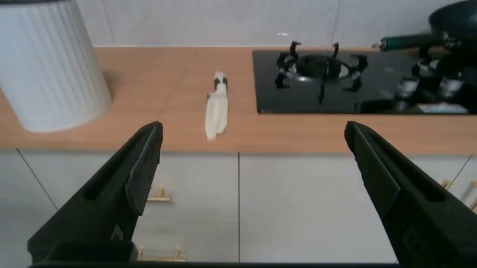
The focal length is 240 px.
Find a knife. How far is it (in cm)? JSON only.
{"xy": [216, 108], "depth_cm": 45.5}
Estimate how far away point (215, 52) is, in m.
0.769
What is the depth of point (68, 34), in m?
0.393
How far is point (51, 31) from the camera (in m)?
0.369
